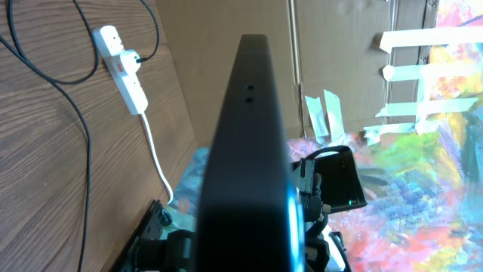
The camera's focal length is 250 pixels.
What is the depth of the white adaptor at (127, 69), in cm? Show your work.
Physical size ≈ 20.1 cm
Edges: (105, 26), (146, 106)
Apparent size = √((146 − 105)² + (106 − 26)²) = 90 px
Depth = focal length × physical size ÷ apparent size = 250 × 20.1 ÷ 90 = 55.8 cm
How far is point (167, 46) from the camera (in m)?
0.86
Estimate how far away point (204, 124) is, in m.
1.00
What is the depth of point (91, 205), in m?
0.46
